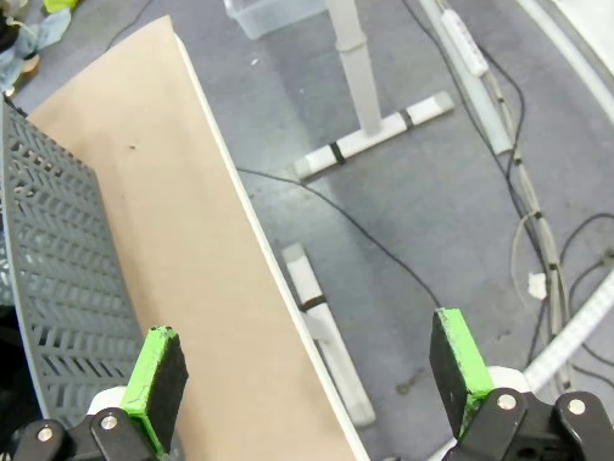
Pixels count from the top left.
From the lens, pixel (43, 53) is about 1861 millimeters away.
Of pixel (319, 54) and pixel (429, 279), the camera is farther from pixel (319, 54).
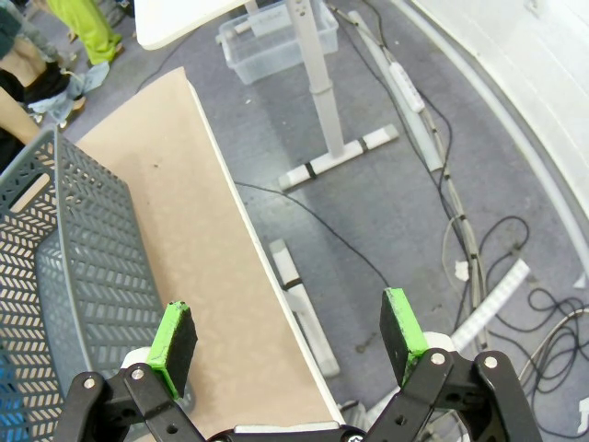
From the lens, pixel (202, 155) is about 349 millimeters away.
Of pixel (400, 93) and pixel (501, 219), the camera is farther from pixel (400, 93).
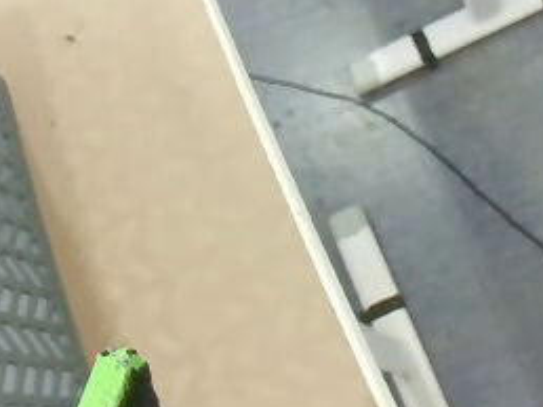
From the lens, pixel (386, 20) is about 1296 millimeters away.
Of pixel (186, 211) and pixel (510, 138), the camera is farther from pixel (510, 138).
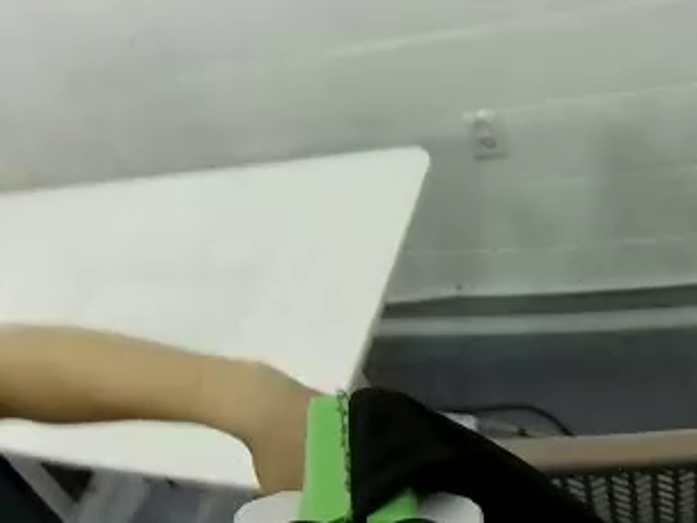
From the lens, pixel (51, 118) is about 2078 millimeters away.
Of pixel (28, 278) and pixel (473, 129), the camera is farther from pixel (473, 129).
